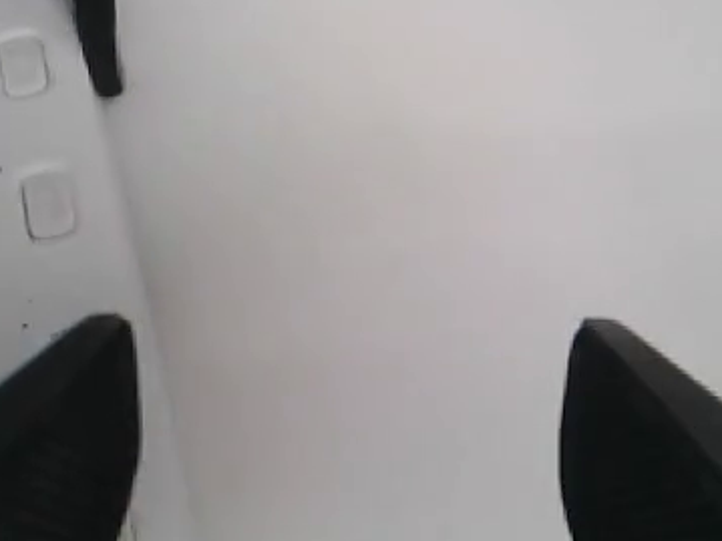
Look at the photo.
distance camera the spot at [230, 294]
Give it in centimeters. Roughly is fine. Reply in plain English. Seen from the camera, the spot at [230, 294] lies at a depth of 27 cm.
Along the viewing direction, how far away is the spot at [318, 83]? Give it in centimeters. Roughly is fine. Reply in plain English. From where the picture was taken, the spot at [318, 83] is about 29 cm away.
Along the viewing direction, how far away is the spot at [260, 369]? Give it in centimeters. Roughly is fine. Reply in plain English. The spot at [260, 369] has a depth from the camera of 26 cm.
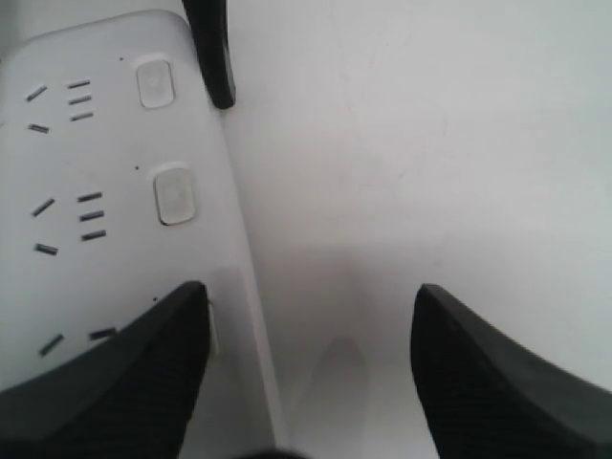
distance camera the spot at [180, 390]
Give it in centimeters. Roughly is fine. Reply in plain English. Seen from the camera, the spot at [180, 390] lies at a depth of 10 cm.
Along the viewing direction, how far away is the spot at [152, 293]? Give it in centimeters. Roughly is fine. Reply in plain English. From where the picture was taken, the spot at [152, 293] is about 14 cm away.
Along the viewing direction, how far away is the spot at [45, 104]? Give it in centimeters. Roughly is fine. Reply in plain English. The spot at [45, 104] has a depth from the camera of 16 cm.
